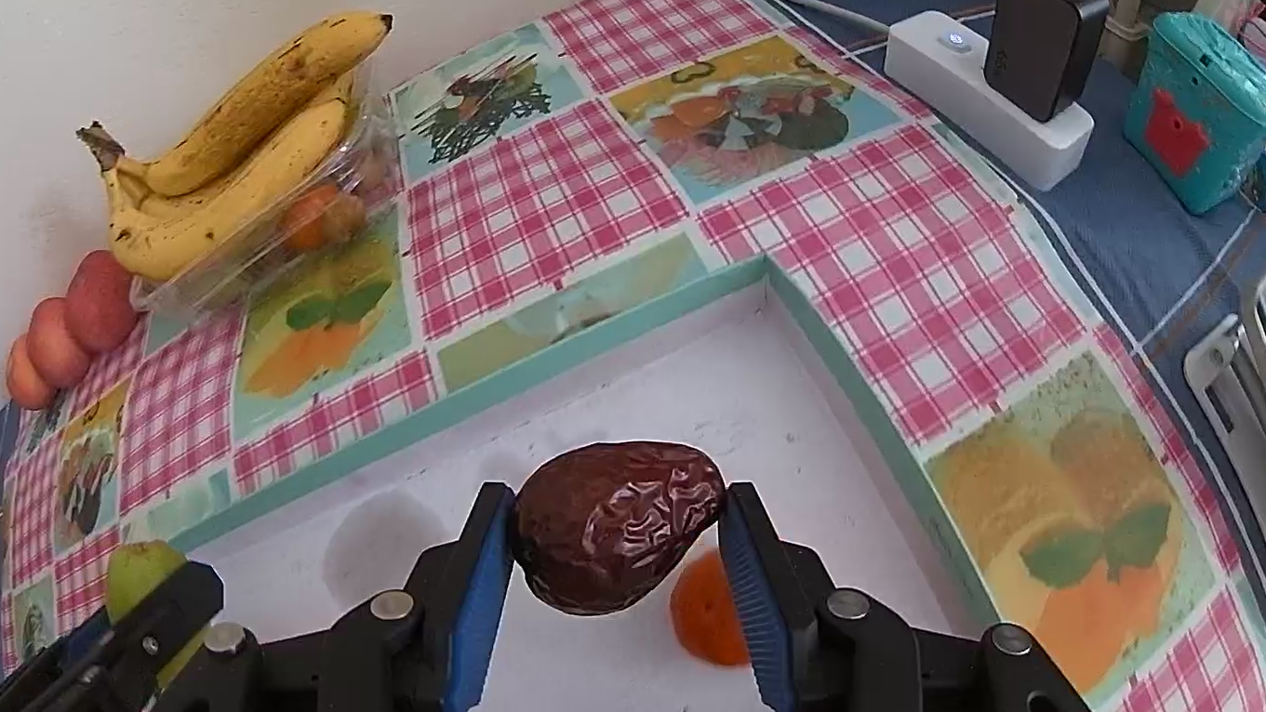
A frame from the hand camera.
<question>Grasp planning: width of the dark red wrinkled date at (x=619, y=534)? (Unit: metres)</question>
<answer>0.042 metres</answer>
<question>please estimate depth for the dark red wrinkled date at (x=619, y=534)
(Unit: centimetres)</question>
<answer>9.9 centimetres</answer>
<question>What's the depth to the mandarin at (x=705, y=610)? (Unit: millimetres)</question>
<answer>136 millimetres</answer>
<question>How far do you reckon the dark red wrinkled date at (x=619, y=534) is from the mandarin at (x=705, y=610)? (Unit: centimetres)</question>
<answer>5.5 centimetres</answer>
